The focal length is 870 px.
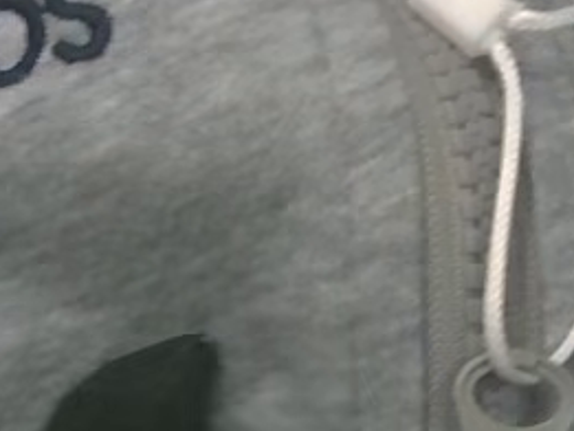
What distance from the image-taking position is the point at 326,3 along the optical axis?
10.7 centimetres

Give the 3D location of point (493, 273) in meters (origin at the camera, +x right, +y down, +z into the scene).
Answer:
(0.023, 0.006, 0.094)

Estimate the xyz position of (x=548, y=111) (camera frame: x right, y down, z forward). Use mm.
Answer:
(31, -12, 101)

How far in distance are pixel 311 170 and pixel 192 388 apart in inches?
1.12

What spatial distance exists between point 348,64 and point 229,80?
0.01 meters

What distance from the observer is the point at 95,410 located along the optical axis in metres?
0.08

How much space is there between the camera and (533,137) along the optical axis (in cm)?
10.0

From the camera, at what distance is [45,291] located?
0.10m

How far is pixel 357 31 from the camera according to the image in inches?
4.14

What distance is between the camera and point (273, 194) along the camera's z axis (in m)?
0.10

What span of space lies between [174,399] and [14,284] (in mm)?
29

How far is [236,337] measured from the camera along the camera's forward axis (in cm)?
9.9

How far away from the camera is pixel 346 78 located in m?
0.10

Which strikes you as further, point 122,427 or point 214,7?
point 214,7

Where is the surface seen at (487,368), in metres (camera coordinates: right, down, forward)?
(0.022, 0.017, 0.091)

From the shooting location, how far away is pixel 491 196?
0.10m

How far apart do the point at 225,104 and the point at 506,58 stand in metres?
0.03

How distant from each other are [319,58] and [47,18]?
33mm

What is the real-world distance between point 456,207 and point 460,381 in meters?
0.02
